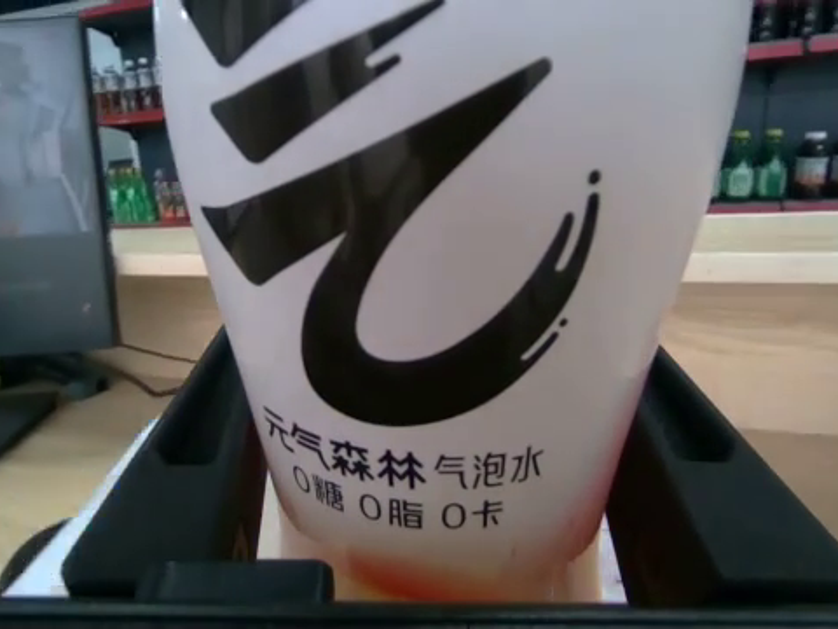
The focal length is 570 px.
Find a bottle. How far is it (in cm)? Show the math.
Pixel: (810, 166)
Edges: (806, 197), (816, 132)
Size in pixels = sqrt((816 - 806)^2 + (197 - 132)^2) = 66 px
Real size: about 18.5 cm
Depth = focal length * real size / size in pixels = 570 * 18.5 / 66 = 159.8 cm
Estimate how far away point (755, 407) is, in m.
0.474
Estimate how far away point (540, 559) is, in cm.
8.4
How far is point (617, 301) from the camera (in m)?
0.064
